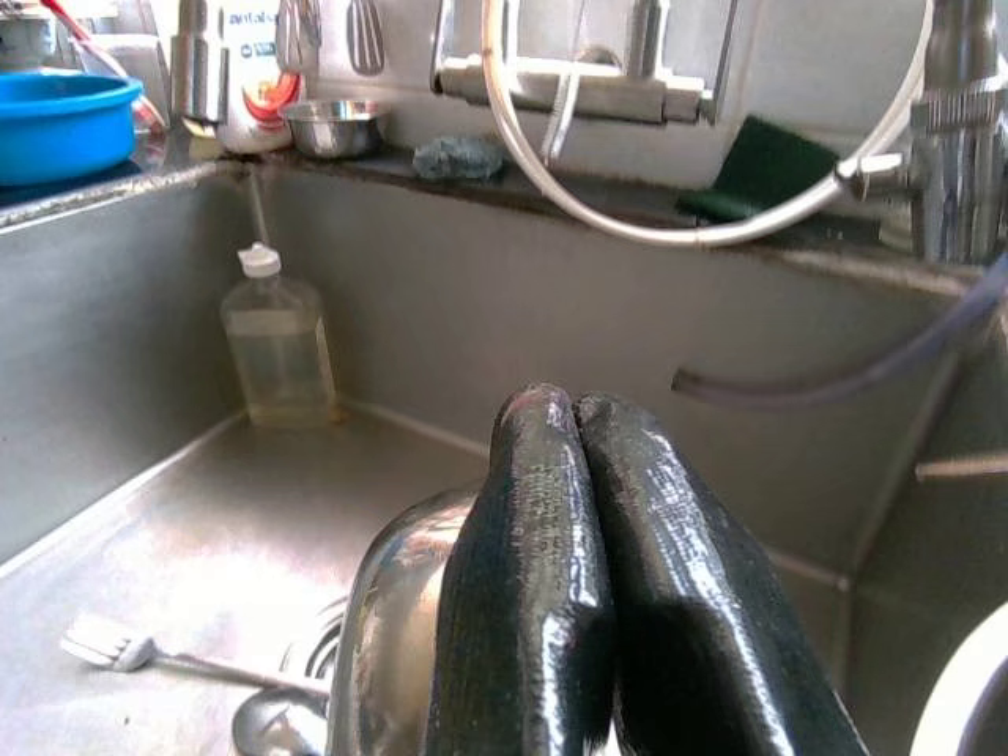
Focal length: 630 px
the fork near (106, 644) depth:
388mm
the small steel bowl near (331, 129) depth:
480mm
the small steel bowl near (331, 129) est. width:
68mm
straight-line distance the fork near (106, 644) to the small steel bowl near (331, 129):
382mm
